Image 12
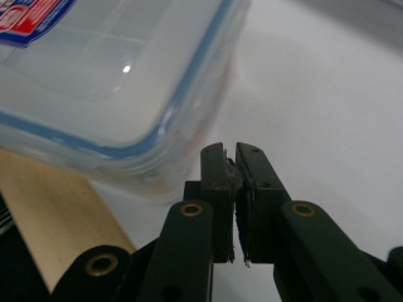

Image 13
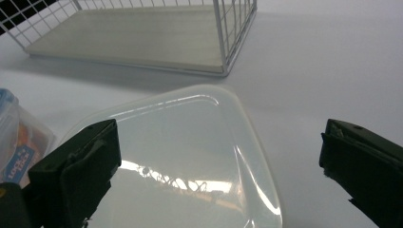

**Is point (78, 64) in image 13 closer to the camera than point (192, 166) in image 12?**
No

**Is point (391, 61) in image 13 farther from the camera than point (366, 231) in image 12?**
Yes

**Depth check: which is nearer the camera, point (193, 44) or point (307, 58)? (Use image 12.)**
point (193, 44)

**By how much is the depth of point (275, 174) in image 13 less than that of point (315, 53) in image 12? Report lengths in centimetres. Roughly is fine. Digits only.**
3

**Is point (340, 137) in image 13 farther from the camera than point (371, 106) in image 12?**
No

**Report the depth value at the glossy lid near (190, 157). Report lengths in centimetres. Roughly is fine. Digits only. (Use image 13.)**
19

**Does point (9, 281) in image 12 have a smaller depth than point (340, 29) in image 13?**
Yes

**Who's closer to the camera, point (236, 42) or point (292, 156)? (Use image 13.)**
point (292, 156)

